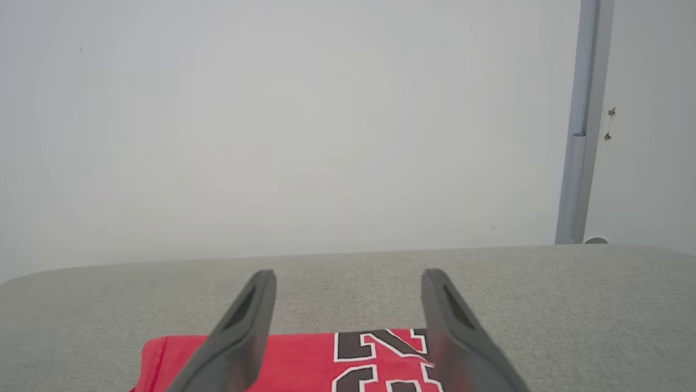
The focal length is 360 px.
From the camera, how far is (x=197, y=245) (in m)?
0.662

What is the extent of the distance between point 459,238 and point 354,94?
306mm

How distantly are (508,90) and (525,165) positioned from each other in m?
0.123

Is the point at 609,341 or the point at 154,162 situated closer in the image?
the point at 609,341

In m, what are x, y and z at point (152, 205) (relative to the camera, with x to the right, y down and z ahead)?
(-0.355, 0.017, 0.635)

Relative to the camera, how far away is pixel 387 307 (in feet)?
1.114

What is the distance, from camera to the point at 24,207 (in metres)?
0.647

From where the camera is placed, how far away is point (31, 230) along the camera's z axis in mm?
666

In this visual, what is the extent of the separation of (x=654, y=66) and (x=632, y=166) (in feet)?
0.487

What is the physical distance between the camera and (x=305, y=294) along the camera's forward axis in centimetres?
37.9

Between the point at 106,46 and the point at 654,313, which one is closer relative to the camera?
the point at 654,313

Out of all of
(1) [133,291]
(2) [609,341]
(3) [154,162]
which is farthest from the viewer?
(3) [154,162]

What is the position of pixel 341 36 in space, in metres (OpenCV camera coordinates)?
(-0.009, -0.230, 0.527)

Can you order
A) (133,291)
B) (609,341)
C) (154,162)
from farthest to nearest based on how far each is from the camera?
(154,162) → (133,291) → (609,341)

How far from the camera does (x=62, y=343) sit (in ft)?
1.200

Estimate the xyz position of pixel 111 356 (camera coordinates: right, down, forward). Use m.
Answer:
(-0.233, 0.158, 0.332)

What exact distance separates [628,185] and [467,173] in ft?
0.845

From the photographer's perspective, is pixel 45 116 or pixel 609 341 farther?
pixel 45 116

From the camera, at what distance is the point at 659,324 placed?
27.6 cm

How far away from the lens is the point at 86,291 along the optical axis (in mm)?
484

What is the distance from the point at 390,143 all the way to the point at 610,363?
16.14 inches

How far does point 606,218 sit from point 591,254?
0.259 m

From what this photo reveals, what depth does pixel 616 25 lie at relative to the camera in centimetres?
49.8
